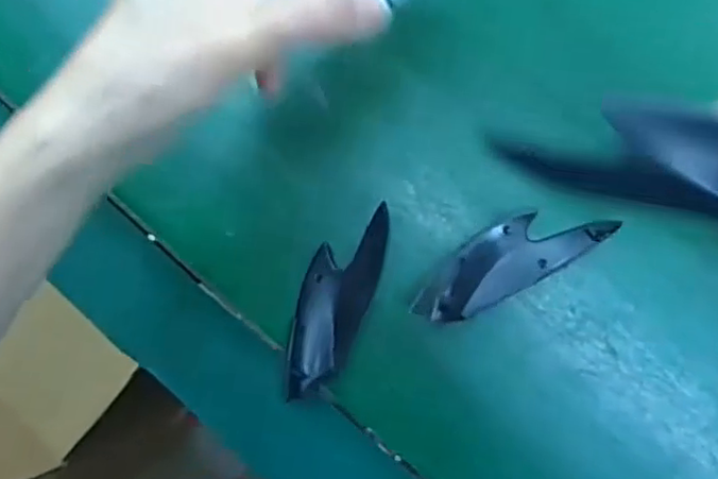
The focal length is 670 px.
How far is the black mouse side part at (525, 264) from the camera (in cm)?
31.6
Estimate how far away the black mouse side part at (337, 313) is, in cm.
32.7
